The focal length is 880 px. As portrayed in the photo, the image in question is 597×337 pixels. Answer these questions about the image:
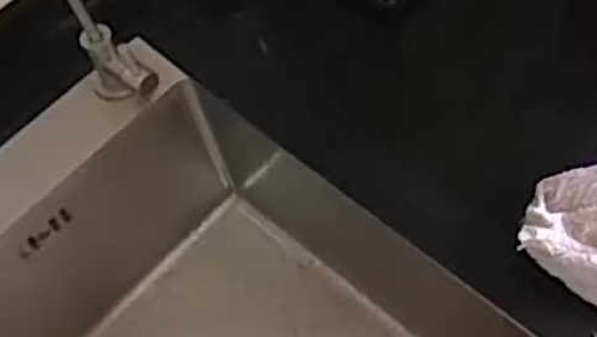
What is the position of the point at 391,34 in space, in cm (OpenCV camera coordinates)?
(7.6, -11.0, 71.2)

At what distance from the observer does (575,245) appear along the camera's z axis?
0.553m

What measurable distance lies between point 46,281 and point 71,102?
14.2 centimetres

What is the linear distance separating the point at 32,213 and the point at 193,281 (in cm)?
17.5

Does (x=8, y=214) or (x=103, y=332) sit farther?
(x=103, y=332)

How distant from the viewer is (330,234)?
0.808 meters

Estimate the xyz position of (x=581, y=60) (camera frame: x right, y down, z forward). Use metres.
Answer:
(0.257, -0.098, 0.774)

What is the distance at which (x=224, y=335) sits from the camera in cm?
78.2

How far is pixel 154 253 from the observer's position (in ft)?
2.645

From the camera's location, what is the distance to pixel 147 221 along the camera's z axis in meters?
0.778

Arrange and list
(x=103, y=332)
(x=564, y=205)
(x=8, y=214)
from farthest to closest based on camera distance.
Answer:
1. (x=103, y=332)
2. (x=8, y=214)
3. (x=564, y=205)

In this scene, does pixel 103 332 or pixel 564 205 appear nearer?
pixel 564 205

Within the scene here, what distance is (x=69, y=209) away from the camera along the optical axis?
70.3 cm

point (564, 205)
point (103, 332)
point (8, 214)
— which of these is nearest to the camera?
point (564, 205)

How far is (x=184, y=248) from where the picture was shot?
817 millimetres

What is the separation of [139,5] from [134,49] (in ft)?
0.182

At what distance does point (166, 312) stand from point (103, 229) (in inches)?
4.03

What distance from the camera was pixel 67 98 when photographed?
0.711 metres

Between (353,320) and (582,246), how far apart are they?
10.16 inches

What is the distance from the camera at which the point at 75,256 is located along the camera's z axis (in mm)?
734

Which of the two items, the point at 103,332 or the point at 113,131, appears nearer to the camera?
the point at 113,131

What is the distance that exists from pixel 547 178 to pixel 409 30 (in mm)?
188

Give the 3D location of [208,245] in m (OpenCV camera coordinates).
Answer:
(-0.081, 0.069, 0.818)
